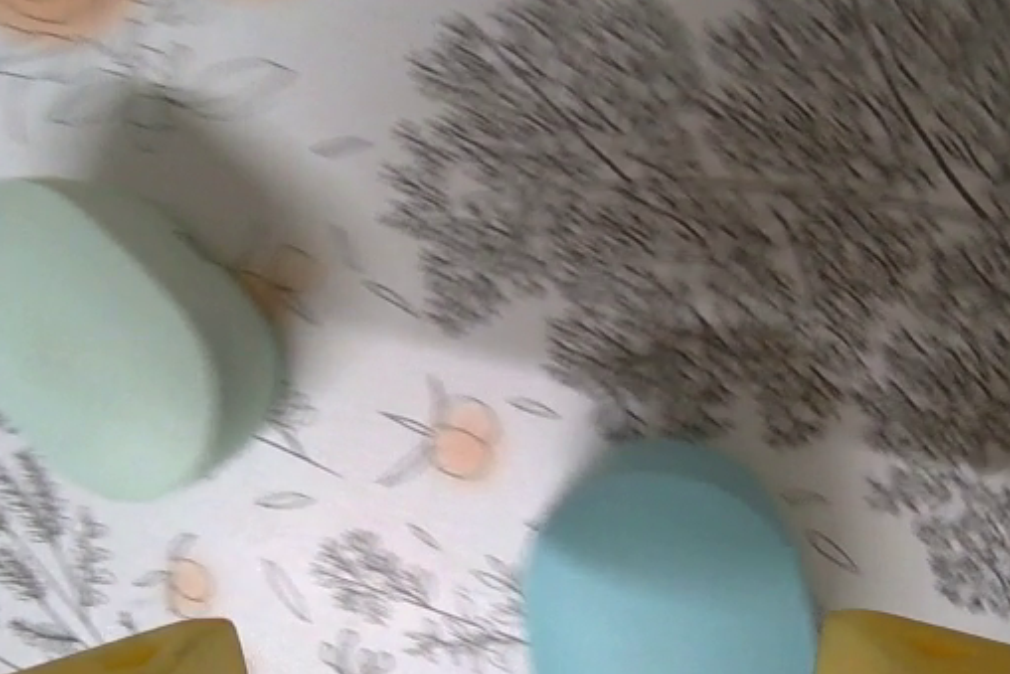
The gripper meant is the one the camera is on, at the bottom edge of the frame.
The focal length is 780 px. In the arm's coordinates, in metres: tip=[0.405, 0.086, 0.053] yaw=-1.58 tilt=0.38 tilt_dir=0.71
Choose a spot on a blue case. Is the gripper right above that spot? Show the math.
Blue case: at (676, 645)
Spot straight below the gripper: (560, 586)
Error right in the picture ≈ 0.017 m
Error up in the picture ≈ -0.007 m
Picture right, in the arm's axes = (cos(yaw), sin(yaw)) = (cos(-1.58), sin(-1.58)) = (-0.009, -1.000)
Picture up, in the arm's axes = (-sin(yaw), cos(yaw)) = (1.000, -0.009)
Move = error right × picture right + error up × picture up = 0.017 × (-0.009, -1.000) + (-0.007) × (1.000, -0.009) = (-0.007, -0.017) m
Goal = tip + move = (0.405, 0.086) + (-0.007, -0.017) = (0.398, 0.069) m
Distance to move = √((-0.007)² + (-0.017)²) = 0.018 m
Lined up (within 0.02 m)? 0.018 < 0.02, so yes
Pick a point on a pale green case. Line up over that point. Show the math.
Pale green case: at (78, 338)
Spot straight below the gripper: (560, 586)
Error right in the picture ≈ -0.075 m
Error up in the picture ≈ 0.034 m
Picture right, in the arm's axes = (cos(yaw), sin(yaw)) = (cos(-1.58), sin(-1.58)) = (-0.009, -1.000)
Picture up, in the arm's axes = (-sin(yaw), cos(yaw)) = (1.000, -0.009)
Move = error right × picture right + error up × picture up = -0.075 × (-0.009, -1.000) + 0.034 × (1.000, -0.009) = (0.035, 0.075) m
Goal = tip + move = (0.405, 0.086) + (0.035, 0.075) = (0.440, 0.161) m
Distance to move = √(0.035² + 0.075²) = 0.083 m
Already lined up (within 0.02 m)? 0.083 ≥ 0.02, so no
